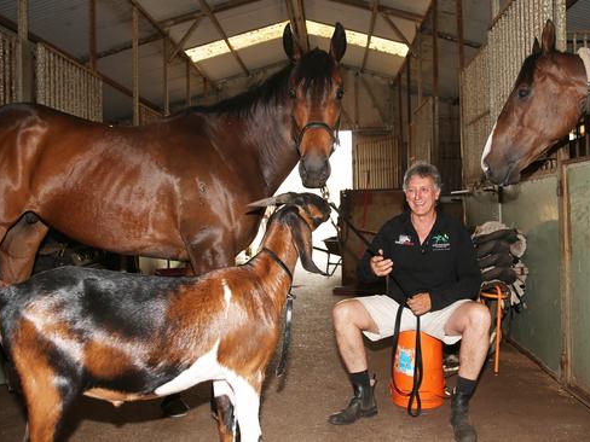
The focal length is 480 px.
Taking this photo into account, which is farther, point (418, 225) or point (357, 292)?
point (357, 292)

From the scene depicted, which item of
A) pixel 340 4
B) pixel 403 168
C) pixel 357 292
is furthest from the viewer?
pixel 403 168

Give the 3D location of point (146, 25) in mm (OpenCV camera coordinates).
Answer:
(-2917, -3871, 9775)

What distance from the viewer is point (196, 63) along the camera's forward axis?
510 inches

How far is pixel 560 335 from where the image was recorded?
3.27m

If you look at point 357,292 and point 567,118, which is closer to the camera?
point 567,118

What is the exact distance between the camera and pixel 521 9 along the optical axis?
380 centimetres

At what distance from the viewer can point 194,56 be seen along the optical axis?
12.4 meters

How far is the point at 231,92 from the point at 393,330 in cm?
1367

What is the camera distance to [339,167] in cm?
1567

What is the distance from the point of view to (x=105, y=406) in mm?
3204

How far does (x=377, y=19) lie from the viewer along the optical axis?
10.7 metres

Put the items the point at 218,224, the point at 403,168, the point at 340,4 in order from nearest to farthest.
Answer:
the point at 218,224 < the point at 340,4 < the point at 403,168

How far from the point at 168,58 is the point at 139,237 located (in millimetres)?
8473

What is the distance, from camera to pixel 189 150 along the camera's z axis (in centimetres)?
295

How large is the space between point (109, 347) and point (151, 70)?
1102 centimetres

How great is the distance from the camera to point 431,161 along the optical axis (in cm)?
813

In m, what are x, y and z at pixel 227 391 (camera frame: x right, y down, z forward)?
(-0.30, 0.76, 2.17)

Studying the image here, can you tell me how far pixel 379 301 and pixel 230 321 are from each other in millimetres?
1330

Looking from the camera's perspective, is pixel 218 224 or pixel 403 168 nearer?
pixel 218 224

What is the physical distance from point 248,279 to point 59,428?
32.6 inches

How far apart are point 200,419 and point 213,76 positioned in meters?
12.8

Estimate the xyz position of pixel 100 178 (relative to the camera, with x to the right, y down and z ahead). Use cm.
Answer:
(-115, -26, 297)
